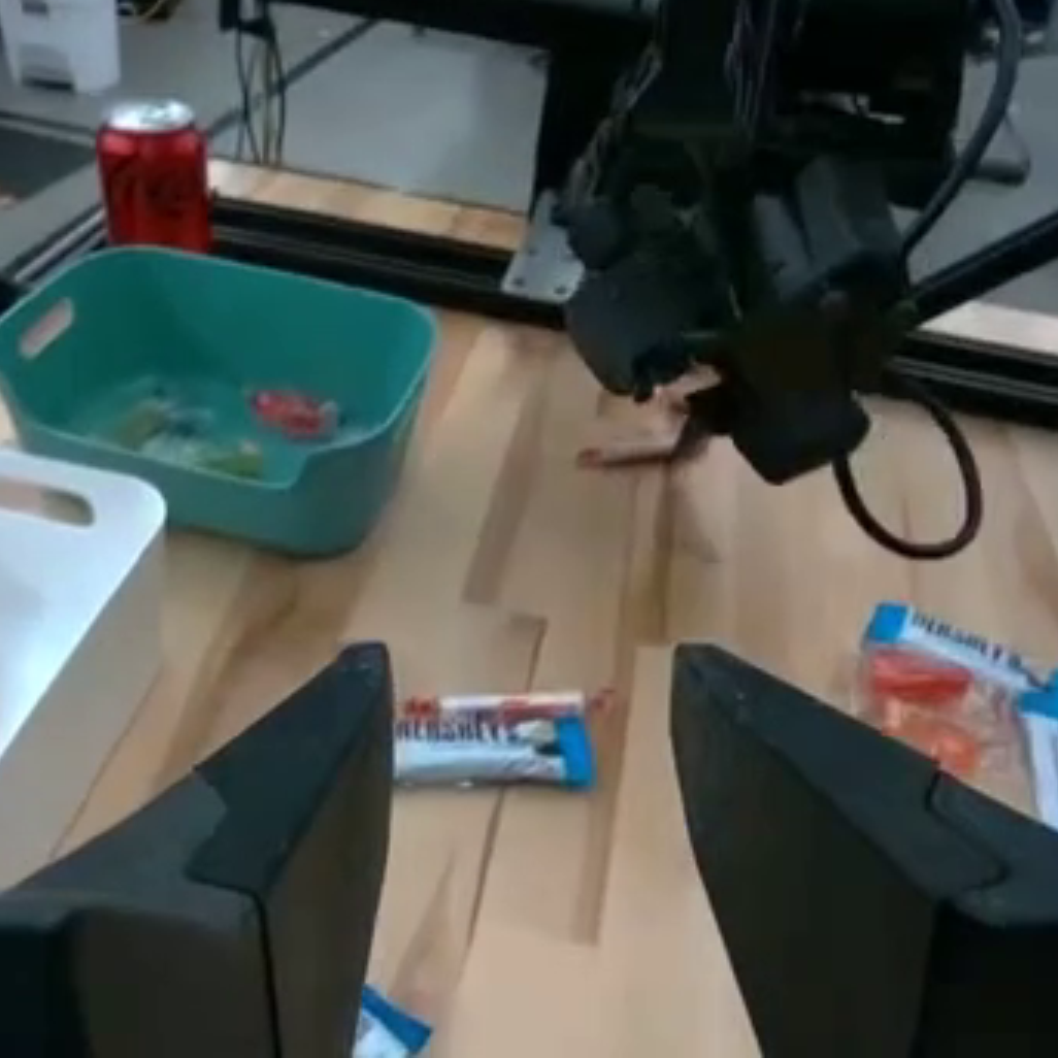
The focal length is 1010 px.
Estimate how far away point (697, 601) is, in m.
0.492
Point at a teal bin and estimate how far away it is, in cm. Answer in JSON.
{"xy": [150, 317], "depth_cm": 57.1}
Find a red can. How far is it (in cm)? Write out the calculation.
Location: (150, 134)
Endpoints: (102, 181), (204, 174)
Apparent span = sqrt((204 - 102)^2 + (181 - 174)^2) = 102 px
Physical span: about 6.1 cm
Depth = focal length * physical span / apparent span = 1010 * 6.1 / 102 = 60.4 cm
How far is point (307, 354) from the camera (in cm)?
56.2
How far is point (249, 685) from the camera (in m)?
0.426
